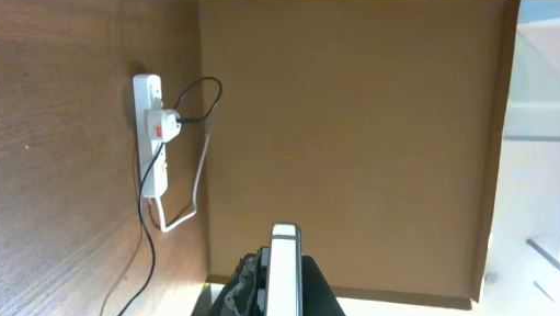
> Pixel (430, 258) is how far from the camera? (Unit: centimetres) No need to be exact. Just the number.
101
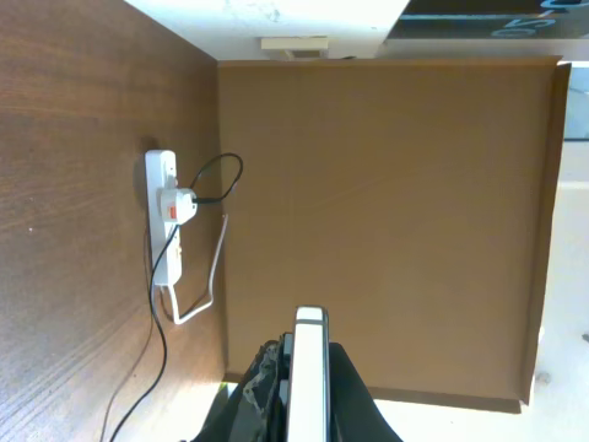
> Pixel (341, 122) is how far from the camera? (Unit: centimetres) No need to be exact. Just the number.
92
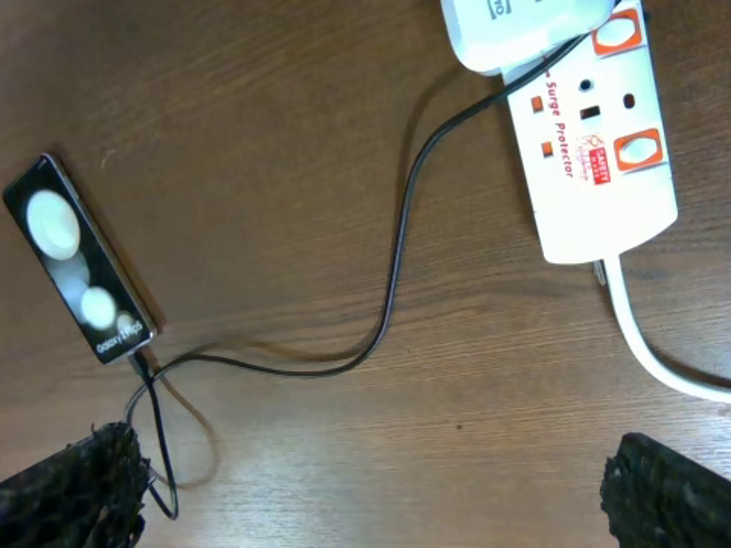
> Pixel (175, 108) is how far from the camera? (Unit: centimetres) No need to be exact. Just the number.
34
